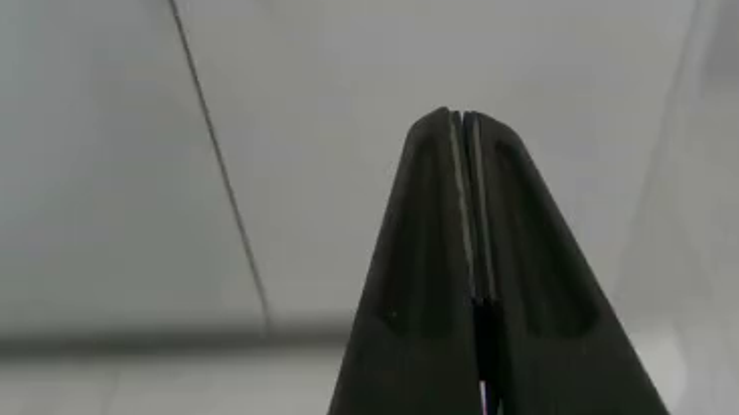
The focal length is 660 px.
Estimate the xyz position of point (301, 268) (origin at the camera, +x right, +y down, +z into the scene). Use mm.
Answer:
(-68, 61, 691)

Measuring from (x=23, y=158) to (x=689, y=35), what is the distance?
559 millimetres

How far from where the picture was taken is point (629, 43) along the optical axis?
0.481m

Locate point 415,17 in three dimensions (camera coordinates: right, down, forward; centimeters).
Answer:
(3.5, -14.0, 47.2)

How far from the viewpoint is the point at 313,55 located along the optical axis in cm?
50.0

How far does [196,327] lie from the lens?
776 millimetres

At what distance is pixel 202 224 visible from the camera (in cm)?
64.5

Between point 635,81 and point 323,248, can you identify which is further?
point 323,248

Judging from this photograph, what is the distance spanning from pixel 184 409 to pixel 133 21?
19.58 inches

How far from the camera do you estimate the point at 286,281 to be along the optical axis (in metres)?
0.707

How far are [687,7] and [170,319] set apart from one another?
609 millimetres

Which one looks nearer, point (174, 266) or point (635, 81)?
point (635, 81)

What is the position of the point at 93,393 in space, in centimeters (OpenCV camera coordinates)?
(-32.9, 22.2, 83.6)

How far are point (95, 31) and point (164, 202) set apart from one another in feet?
0.599

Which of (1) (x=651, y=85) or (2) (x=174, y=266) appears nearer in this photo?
(1) (x=651, y=85)

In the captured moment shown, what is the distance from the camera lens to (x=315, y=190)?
60.6cm

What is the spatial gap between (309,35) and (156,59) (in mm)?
120

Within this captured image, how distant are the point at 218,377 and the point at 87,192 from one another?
315mm

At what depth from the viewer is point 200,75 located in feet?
1.701

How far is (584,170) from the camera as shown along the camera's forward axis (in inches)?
22.65

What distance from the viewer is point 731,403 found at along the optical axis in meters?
0.745
